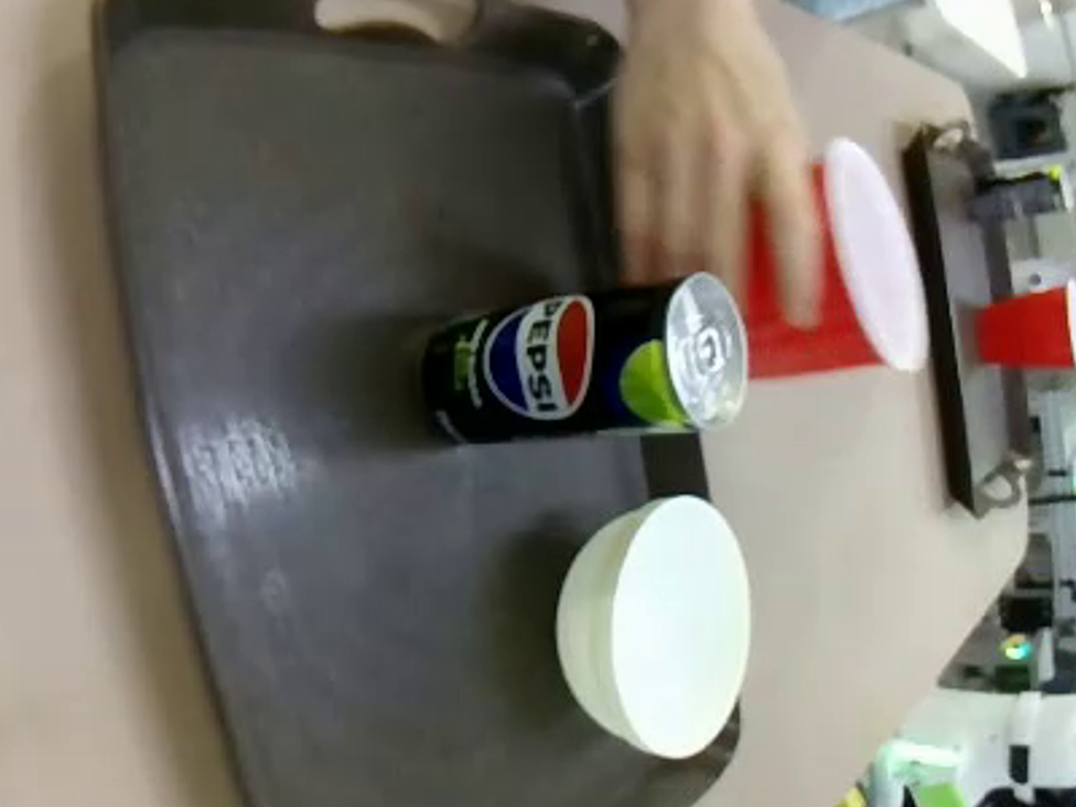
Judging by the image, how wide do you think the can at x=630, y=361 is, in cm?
4.5 cm.

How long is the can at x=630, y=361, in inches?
4.7 in.

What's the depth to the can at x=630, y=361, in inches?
11.9 in.

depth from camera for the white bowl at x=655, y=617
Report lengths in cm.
39.8 cm.

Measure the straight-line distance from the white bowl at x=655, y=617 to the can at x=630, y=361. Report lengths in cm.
13.6 cm.

